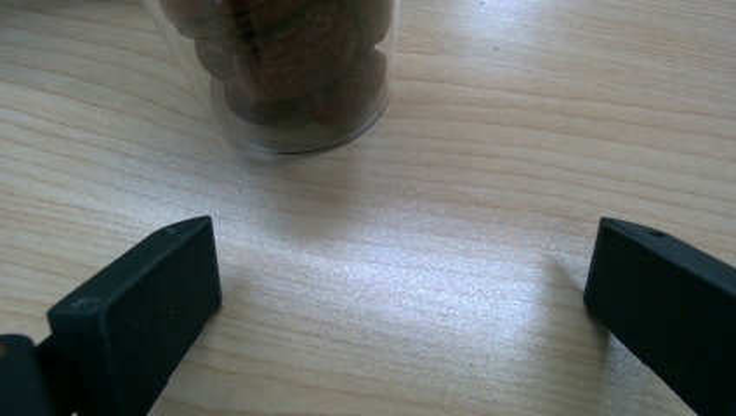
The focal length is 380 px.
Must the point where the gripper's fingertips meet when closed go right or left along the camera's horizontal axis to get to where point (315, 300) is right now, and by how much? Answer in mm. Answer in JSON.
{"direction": "left", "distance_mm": 27}

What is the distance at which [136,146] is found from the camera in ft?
0.534

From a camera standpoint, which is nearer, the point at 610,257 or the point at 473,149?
the point at 610,257

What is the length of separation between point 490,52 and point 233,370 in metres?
0.179

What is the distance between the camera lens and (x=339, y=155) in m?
0.159

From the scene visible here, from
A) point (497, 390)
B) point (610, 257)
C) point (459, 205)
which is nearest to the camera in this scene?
point (610, 257)

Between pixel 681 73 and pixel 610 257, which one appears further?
pixel 681 73

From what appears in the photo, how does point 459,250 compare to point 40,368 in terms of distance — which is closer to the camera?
point 40,368

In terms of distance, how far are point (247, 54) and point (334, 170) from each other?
57 millimetres

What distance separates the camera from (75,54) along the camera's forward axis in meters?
0.189

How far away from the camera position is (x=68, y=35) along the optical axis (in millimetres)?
195

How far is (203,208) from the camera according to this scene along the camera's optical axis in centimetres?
14.9

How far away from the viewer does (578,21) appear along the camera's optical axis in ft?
0.644

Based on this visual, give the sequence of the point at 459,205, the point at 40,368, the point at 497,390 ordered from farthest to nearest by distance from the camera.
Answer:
1. the point at 459,205
2. the point at 497,390
3. the point at 40,368

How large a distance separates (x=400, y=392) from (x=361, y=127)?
0.102 metres

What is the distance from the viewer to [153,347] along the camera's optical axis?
70 millimetres

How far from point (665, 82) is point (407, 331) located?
170mm

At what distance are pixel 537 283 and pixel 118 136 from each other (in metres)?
0.183

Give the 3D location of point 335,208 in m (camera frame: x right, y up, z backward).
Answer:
(-0.012, 0.000, -0.148)

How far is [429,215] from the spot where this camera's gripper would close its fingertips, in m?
0.038

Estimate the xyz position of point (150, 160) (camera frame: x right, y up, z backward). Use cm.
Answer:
(-9.2, 2.0, -15.9)

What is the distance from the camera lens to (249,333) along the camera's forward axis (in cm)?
12.7

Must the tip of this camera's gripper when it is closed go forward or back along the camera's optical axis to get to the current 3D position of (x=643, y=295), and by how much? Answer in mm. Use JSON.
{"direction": "back", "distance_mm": 32}

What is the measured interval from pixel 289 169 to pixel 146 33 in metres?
0.118

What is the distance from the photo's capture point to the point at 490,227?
5.66 inches

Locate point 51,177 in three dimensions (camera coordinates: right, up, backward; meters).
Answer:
(-0.132, 0.013, -0.156)

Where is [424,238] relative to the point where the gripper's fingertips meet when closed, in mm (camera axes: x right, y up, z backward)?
(13, -5, -30)
